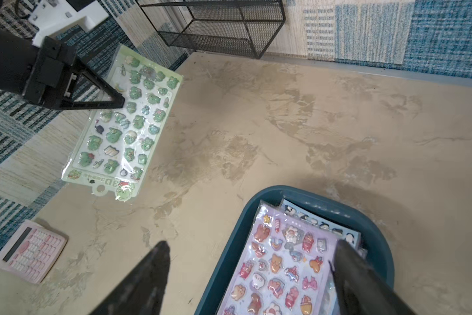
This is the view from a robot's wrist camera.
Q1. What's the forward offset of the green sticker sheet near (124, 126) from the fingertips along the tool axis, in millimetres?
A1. Approximately 232 mm.

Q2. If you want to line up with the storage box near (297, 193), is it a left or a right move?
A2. Right.

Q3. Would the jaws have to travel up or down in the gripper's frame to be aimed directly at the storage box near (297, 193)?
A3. Down.

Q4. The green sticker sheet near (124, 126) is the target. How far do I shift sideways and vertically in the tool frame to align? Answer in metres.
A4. 0.190 m left, then 0.053 m down.

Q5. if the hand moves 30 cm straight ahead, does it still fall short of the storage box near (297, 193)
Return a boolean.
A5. False

